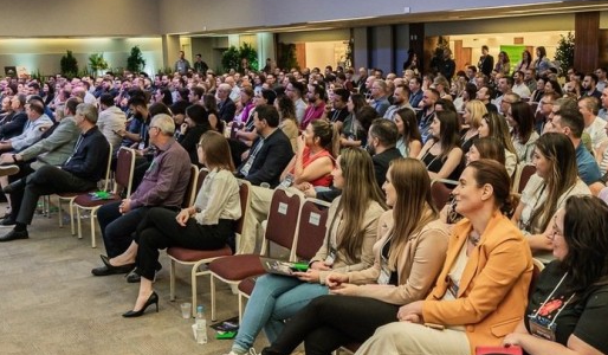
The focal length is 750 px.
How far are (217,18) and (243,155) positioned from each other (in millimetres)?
16288

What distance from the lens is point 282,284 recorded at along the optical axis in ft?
12.9

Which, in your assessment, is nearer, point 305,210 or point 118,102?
point 305,210

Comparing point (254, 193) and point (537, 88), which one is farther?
point (537, 88)

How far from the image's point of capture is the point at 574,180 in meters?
4.10

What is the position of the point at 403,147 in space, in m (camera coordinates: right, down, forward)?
(0.97, -0.29, 7.15)

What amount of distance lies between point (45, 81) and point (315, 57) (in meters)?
8.06

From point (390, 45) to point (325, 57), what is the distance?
4523 mm

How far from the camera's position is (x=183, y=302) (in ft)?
18.0

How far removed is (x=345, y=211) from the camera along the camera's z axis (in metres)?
3.99

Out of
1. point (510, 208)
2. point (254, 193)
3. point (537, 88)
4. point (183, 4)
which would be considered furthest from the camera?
point (183, 4)

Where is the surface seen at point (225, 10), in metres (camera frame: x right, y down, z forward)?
(-2.27, -4.95, 22.81)

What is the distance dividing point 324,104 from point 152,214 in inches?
252

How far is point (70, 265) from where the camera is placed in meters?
6.64

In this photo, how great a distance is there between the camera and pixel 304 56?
24.3 meters

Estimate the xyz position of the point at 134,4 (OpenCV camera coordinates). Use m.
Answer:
(-5.86, -6.05, 27.32)

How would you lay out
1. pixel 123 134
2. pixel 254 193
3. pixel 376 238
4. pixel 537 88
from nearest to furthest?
pixel 376 238
pixel 254 193
pixel 123 134
pixel 537 88

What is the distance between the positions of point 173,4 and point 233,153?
19.5 meters

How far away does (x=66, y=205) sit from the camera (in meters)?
8.65

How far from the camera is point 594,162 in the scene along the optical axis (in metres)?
5.08

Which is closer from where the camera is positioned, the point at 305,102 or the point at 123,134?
the point at 123,134

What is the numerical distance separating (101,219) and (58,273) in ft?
1.87

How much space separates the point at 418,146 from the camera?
7040 mm
